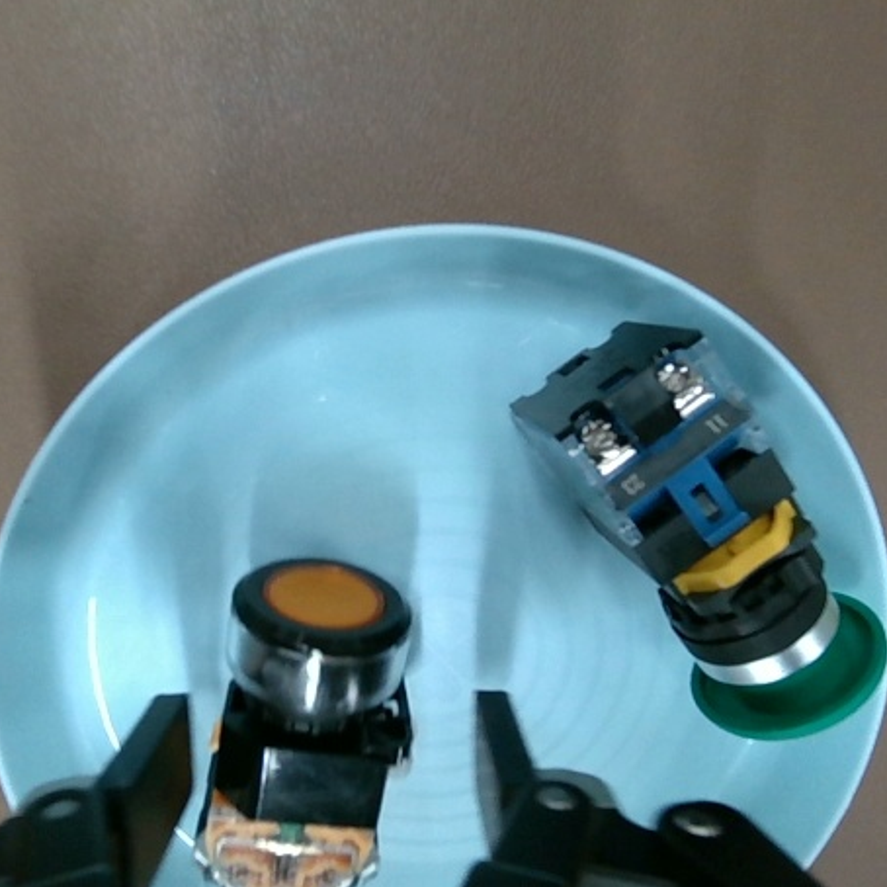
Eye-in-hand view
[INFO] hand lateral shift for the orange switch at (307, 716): 0.004 m left
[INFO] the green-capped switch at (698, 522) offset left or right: 0.064 m right
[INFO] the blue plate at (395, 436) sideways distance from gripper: 0.013 m right
